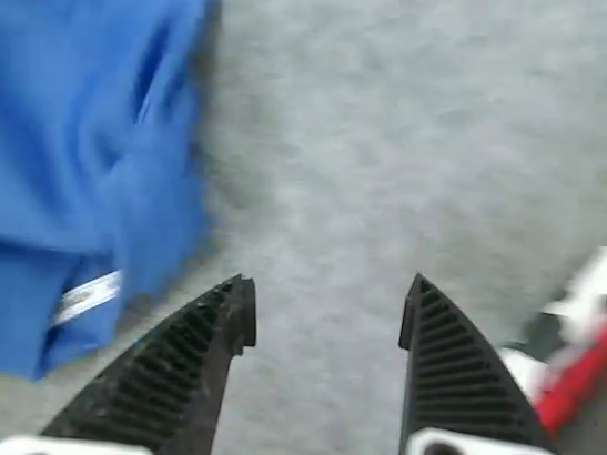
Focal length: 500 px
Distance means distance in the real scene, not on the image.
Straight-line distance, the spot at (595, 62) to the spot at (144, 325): 0.205 metres.
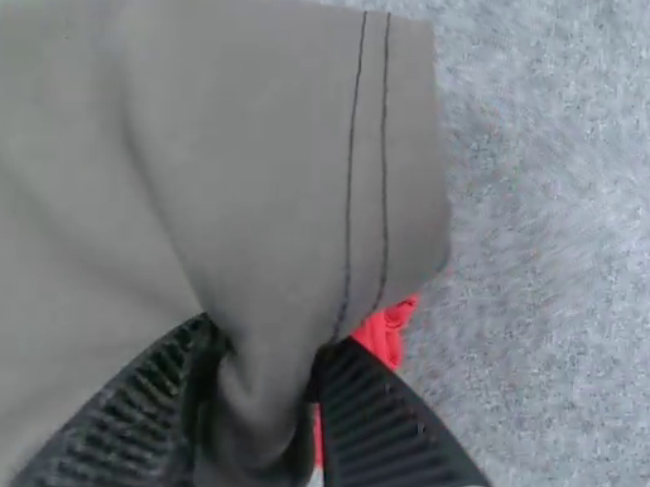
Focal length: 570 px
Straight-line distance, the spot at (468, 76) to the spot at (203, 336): 0.164 metres.
